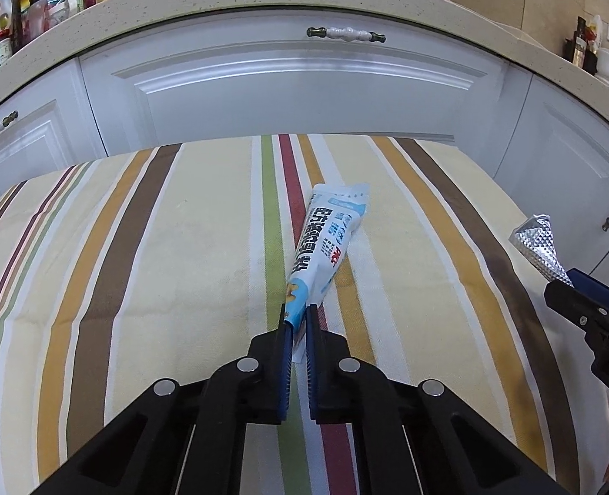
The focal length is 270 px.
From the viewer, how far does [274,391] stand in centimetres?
6.8

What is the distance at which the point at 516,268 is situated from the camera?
16.8 centimetres

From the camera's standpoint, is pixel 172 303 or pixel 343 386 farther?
pixel 172 303

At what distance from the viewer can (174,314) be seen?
14.0 centimetres

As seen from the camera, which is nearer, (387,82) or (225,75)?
(225,75)

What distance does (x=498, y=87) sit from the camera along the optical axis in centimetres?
40.4

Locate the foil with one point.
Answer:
(540, 249)

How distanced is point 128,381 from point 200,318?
0.190 feet

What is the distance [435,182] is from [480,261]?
0.327ft

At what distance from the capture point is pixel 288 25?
271mm

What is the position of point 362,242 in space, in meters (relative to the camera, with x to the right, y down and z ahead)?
(0.039, -0.003, 0.181)

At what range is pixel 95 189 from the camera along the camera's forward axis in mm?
222

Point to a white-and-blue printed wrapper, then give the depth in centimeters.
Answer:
(328,244), 13.9 centimeters

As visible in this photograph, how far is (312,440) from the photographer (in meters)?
0.100

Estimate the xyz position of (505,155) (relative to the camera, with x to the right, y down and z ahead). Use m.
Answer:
(0.480, -0.218, 0.480)

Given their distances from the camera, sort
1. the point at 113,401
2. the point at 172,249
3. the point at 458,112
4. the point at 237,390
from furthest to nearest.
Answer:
the point at 458,112 → the point at 172,249 → the point at 113,401 → the point at 237,390

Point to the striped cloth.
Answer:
(168, 270)

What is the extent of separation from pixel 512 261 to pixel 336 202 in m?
0.156

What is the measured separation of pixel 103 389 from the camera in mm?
102

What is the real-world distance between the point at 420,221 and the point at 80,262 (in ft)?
0.901
